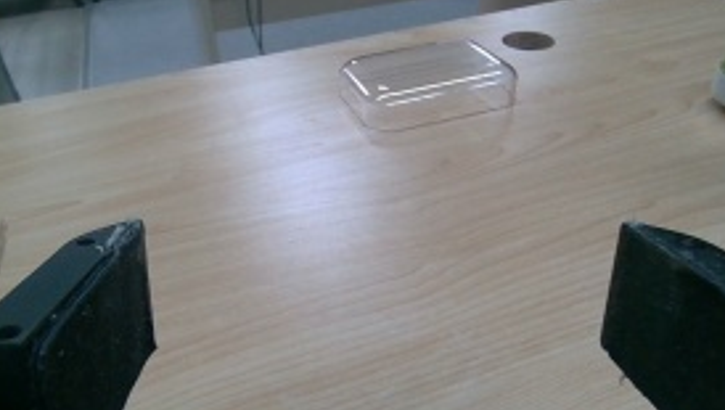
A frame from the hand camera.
the spot at [612, 43] camera distance:
22.9 inches
distance the spot at [612, 43] to the spot at [644, 54]:
1.3 inches
the spot at [295, 67] depth from viewpoint:
22.6 inches
farther-by the spot at [644, 54] vs the spot at [408, 138]:
4.3 inches
the spot at [710, 41] range from camera:
22.8 inches
the spot at [609, 408] range from camera:
10.0 inches
the spot at [646, 25] distance from lens:
24.4 inches
